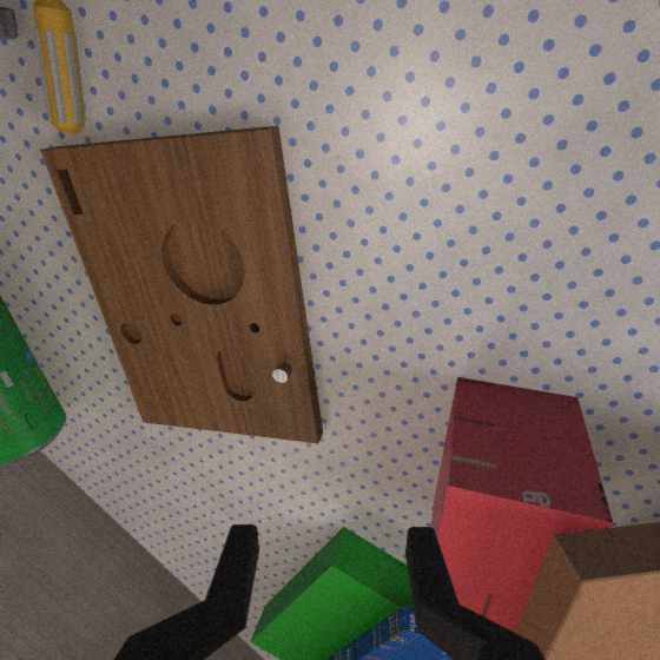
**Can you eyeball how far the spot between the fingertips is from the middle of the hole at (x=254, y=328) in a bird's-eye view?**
6 centimeters

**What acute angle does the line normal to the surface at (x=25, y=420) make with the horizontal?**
16 degrees

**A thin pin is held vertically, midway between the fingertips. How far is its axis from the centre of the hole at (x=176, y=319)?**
10 centimeters

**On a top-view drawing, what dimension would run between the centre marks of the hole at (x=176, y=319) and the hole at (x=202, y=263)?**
4 centimeters

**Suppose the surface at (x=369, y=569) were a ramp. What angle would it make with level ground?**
90 degrees

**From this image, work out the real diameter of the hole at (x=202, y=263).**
4 centimeters

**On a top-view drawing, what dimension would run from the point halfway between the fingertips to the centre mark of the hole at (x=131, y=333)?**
13 centimeters

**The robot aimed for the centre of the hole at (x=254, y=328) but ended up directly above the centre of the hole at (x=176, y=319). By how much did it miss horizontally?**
4 centimeters

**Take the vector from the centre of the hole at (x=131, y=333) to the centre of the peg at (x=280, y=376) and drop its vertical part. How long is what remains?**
8 centimeters

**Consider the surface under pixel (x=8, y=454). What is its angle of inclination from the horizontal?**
42 degrees

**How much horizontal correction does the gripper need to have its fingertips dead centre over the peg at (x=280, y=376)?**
5 centimeters

